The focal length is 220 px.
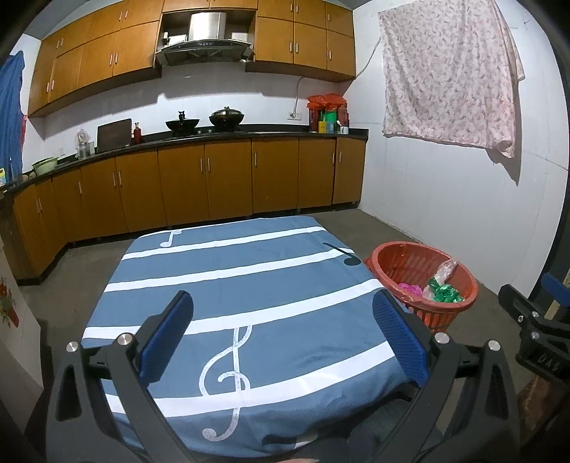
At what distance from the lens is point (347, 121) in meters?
2.094

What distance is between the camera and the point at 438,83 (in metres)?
1.007

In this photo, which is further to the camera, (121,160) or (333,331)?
(121,160)

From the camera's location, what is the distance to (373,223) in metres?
1.906

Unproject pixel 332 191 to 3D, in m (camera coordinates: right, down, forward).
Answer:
(0.465, -0.401, 2.055)

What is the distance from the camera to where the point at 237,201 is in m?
1.773

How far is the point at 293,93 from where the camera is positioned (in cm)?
203.8

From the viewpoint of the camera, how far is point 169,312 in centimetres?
8.3

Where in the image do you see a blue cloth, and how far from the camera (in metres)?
(249, 285), 0.381 metres

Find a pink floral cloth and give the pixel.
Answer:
(449, 71)

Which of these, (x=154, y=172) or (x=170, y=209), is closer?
(x=154, y=172)

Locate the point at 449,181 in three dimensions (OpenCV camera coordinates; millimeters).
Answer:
(1169, -365, 1195)

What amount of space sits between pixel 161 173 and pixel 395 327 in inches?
69.08

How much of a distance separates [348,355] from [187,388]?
7.88 inches

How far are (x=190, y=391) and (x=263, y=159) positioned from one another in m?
1.708

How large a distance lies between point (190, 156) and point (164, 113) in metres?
0.759

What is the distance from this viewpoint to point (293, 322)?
30.1 centimetres

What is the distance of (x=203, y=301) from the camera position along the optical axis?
13.15 inches

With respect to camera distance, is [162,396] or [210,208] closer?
[162,396]
